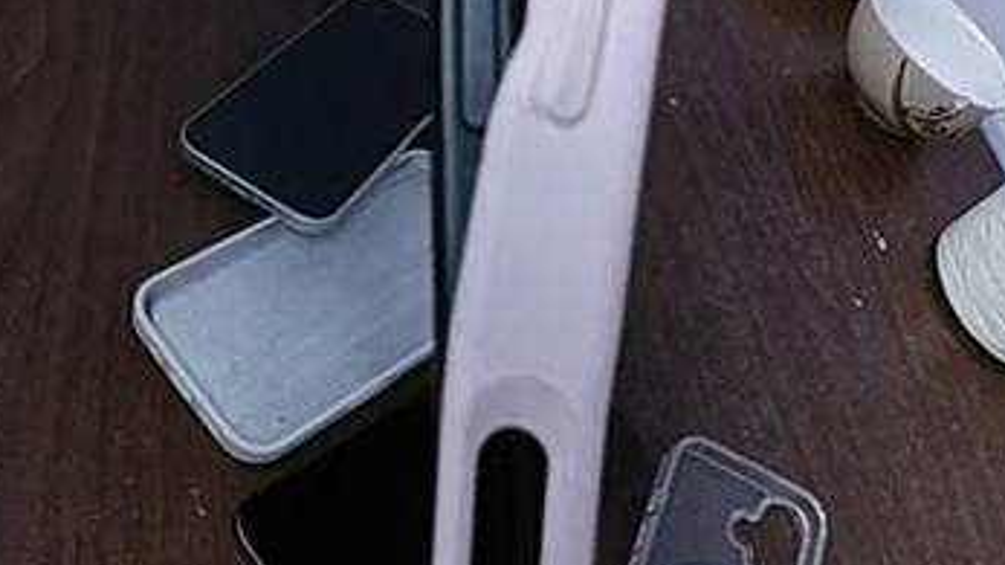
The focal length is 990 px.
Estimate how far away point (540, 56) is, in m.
0.07
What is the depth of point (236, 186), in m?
0.36
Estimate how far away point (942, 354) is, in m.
0.48
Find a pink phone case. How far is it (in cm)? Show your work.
Pixel: (537, 314)
Edges: (472, 205), (633, 225)
Apparent span = sqrt((633 - 472)**2 + (225 - 205)**2) = 162 px
Real span ~ 1.2 cm
Distance = focal length * real span / apparent span = 990 * 1.2 / 162 = 7.3 cm
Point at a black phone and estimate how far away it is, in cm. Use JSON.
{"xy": [320, 120], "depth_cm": 39.1}
